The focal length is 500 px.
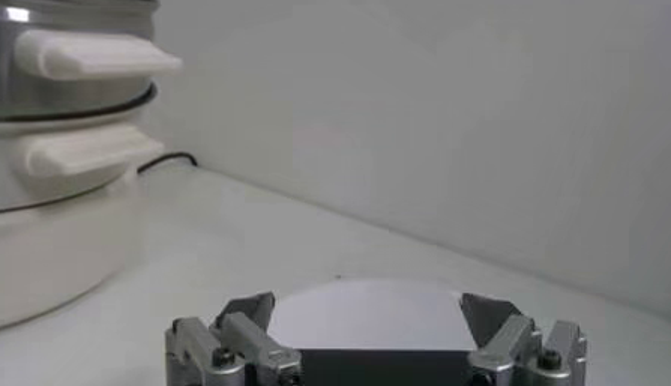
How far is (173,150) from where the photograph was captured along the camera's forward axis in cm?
71.0

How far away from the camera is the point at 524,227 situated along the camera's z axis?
561 mm

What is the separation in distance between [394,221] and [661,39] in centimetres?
33.6

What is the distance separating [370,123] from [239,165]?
0.195 metres

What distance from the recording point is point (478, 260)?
1.892 feet

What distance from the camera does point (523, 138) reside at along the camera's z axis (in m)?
0.535

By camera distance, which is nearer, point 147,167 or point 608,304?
point 608,304

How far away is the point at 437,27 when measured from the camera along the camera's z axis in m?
0.536

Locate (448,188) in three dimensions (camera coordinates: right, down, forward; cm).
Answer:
(13.2, -0.5, 58.0)

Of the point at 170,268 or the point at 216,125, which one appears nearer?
the point at 170,268

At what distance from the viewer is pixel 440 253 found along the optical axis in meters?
0.579

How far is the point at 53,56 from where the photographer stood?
264 millimetres

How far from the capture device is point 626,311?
529 mm

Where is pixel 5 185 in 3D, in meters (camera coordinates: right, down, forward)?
(-0.193, -0.004, 0.293)

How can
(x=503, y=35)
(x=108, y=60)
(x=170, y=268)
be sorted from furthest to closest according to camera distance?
1. (x=503, y=35)
2. (x=170, y=268)
3. (x=108, y=60)

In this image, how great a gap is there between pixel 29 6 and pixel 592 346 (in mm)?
503

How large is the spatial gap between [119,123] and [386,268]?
0.295 metres
